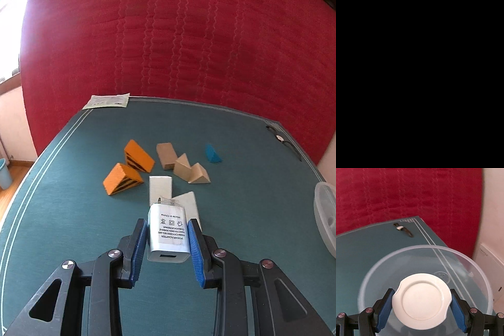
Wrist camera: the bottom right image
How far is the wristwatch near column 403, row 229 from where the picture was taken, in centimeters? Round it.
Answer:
The wristwatch near column 403, row 229 sits about 40 cm away.
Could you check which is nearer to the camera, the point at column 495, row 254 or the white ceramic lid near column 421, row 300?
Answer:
The white ceramic lid near column 421, row 300 is closest.
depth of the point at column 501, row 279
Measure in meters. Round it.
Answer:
I'd say 0.52 m.
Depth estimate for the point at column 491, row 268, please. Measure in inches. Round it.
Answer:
Estimated at 25 in.
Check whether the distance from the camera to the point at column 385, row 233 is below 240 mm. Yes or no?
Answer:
No.
